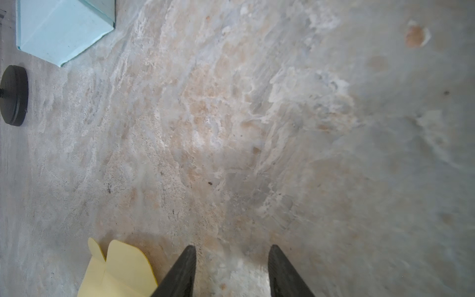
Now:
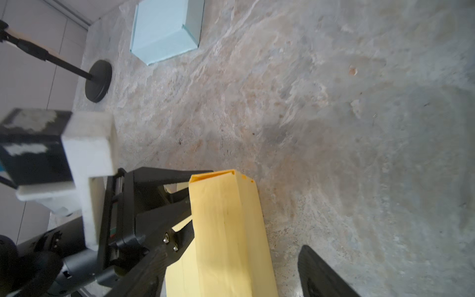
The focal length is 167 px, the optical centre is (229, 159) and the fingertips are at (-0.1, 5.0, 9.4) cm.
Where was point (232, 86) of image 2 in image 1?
[169, 93]
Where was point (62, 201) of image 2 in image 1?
out of view
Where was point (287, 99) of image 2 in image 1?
[266, 113]
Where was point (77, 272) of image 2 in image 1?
out of view
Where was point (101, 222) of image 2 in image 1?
out of view
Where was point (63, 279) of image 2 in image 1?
out of view
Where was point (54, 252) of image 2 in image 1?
out of view
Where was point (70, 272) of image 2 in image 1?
out of view
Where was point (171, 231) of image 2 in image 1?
out of view
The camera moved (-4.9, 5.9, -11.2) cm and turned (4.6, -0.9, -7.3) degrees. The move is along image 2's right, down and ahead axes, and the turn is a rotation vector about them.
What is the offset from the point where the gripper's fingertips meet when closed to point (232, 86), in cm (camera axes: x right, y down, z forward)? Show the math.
Match in image 1: (169, 93)
Lens distortion: small
Corrected for the turn = (169, 93) rotated by (-4.6, 0.9, 7.3) degrees = (181, 102)
Disparity in x = 181 - 232 = -51 px
Pixels from centre = 181 - 229 = -48 px
Depth = (focal length * move right - pixels from centre * move ahead) / disparity = (167 * (-4.9) - (-48) * (-11.2)) / (-51) = (-818.3 - 537.6) / (-51) = -1355.9 / (-51) = 26.6 cm
Right of the camera ~ 0.6 cm
Down from the camera ~ -10.9 cm
Offset = (right, down, depth) - fingertips = (0.6, -10.9, 26.6) - (-0.1, 5.0, 9.4) = (0.7, -15.9, 17.2) cm
Between the fingers? no
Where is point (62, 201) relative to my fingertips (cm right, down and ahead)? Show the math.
Match in image 1: out of view, so can't triangulate
Depth ~ 11.1 cm
Right of the camera ~ -11.1 cm
Down from the camera ~ 2.5 cm
Offset = (right, down, depth) - fingertips = (-11.1, 2.5, 11.1) - (-0.1, 5.0, 9.4) = (-11.0, -2.5, 1.7) cm
Between the fingers? no
